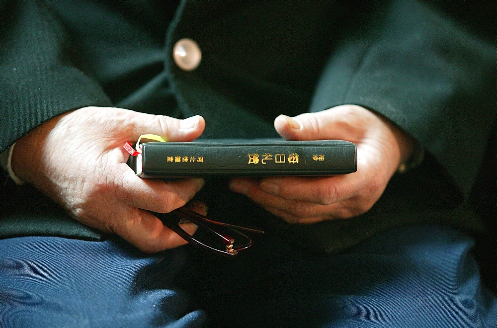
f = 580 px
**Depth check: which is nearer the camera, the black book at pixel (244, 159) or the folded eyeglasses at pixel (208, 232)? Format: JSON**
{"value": "black book"}

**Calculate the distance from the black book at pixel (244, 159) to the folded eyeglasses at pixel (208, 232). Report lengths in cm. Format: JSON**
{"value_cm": 11.0}

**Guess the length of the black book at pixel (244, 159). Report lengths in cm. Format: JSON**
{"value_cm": 17.7}

